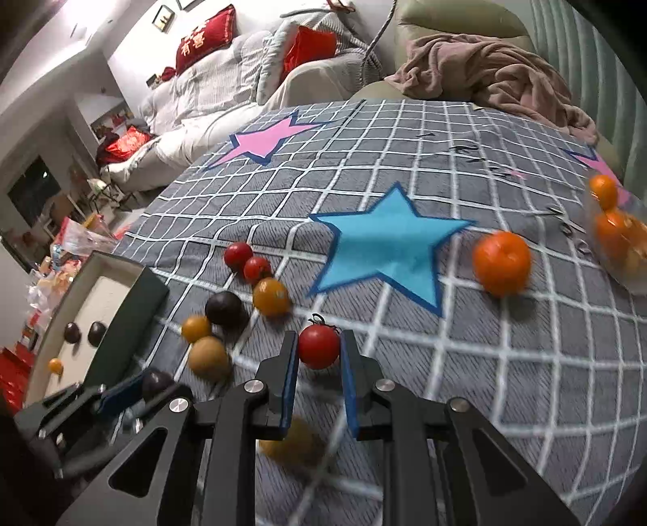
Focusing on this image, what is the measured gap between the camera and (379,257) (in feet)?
0.529

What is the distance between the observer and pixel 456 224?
0.155 meters

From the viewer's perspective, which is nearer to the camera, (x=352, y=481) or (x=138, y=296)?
(x=352, y=481)

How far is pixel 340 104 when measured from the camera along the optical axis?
16.08 inches

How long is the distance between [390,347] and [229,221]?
197 millimetres

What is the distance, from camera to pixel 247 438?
54 mm

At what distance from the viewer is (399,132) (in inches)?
10.99

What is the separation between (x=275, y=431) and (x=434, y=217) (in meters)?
0.177

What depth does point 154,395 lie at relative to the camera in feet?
0.399

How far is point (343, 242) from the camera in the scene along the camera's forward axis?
0.563 feet

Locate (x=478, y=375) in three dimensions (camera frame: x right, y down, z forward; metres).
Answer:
(0.084, 0.051, 0.102)

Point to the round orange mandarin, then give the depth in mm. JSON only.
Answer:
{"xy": [502, 262], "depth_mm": 107}

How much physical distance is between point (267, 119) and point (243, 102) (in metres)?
1.164

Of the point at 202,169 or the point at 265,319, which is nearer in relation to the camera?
the point at 265,319

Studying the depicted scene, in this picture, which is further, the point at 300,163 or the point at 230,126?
the point at 230,126

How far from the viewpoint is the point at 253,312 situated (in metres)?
0.164

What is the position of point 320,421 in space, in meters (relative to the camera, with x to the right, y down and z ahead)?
(0.002, 0.074, 0.112)

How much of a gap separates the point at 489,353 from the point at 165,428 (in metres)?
0.147
